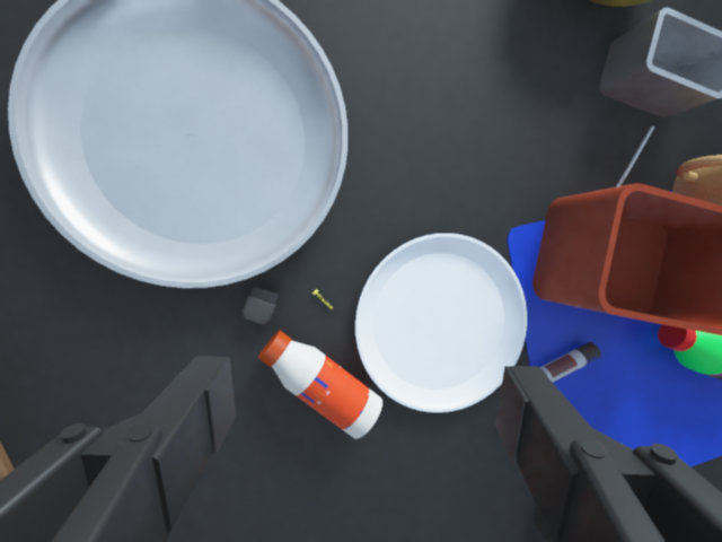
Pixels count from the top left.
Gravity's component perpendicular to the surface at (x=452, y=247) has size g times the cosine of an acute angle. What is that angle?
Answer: roughly 27°
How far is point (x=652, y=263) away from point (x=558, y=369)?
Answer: roughly 161 millimetres
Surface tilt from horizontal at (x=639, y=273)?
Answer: roughly 0°
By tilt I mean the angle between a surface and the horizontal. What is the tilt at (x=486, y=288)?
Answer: roughly 0°
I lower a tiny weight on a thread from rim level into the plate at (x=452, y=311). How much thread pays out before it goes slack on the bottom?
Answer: roughly 11 millimetres
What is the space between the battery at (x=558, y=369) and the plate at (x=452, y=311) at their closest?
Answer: roughly 31 millimetres
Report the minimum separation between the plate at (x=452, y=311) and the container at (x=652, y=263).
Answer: roughly 20 millimetres
